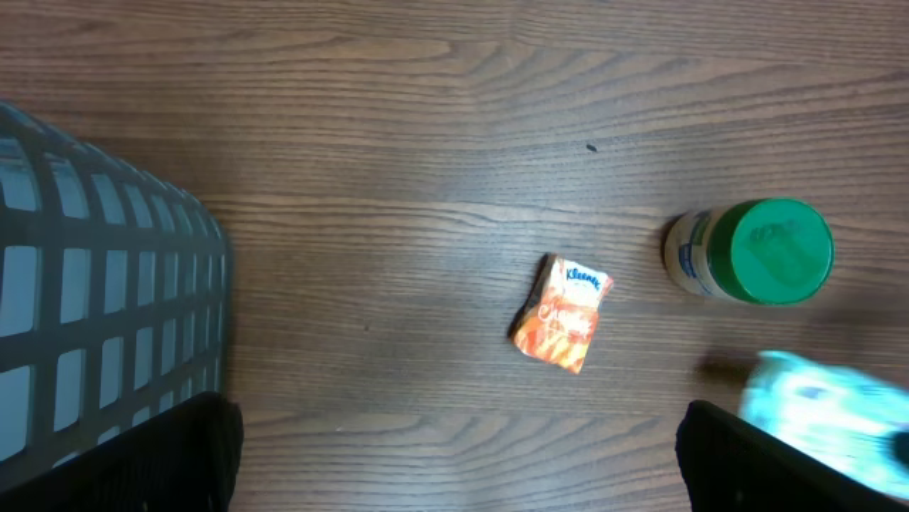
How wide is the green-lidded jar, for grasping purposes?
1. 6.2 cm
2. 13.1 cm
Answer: 1.
